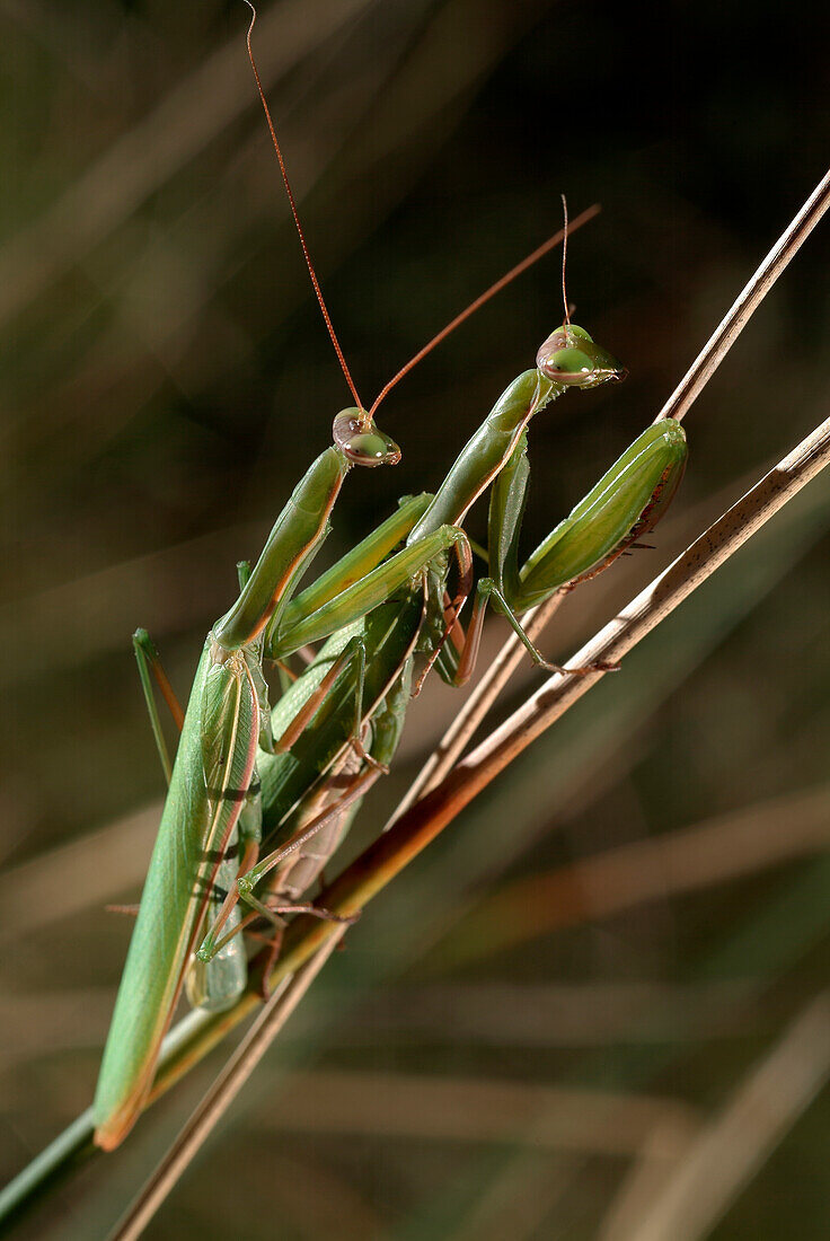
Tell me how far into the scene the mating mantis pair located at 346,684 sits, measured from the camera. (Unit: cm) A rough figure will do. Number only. 8
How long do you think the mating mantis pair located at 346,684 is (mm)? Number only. 66
